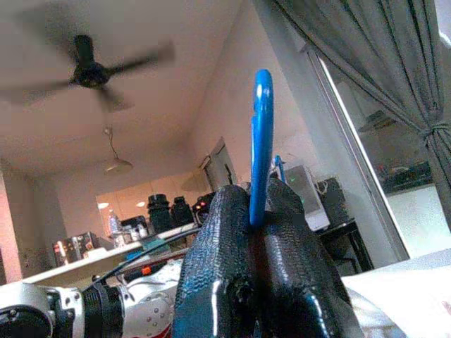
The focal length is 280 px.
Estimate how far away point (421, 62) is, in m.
1.259
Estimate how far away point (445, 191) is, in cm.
127.2
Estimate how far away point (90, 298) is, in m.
0.275
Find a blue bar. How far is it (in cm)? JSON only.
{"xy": [261, 141], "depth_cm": 5.9}
